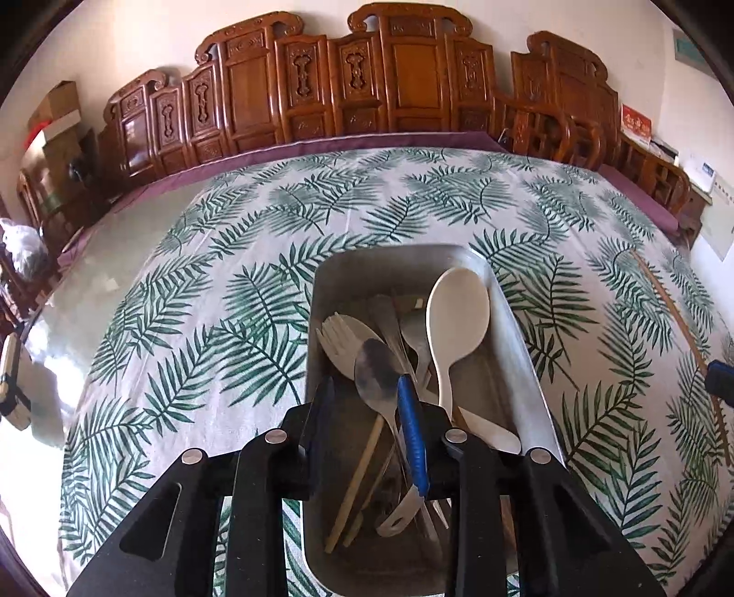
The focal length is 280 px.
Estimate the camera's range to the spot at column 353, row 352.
7.3 in

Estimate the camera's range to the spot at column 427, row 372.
7.2 in

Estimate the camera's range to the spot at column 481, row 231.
11.8 in

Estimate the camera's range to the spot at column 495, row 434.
5.7 in

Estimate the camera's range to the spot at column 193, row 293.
10.3 in

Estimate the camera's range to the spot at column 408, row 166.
17.0 in

